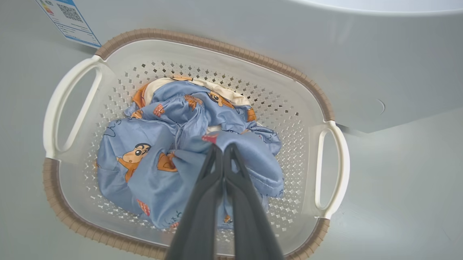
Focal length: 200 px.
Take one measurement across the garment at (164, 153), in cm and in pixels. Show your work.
True size ≈ 23.7 cm
Opposite edges: (98, 166), (273, 132)
Size in the image = √((273 − 98)² + (166 − 132)²) = 178 px
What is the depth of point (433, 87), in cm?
22.6
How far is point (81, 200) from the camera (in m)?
0.189
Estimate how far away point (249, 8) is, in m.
0.182
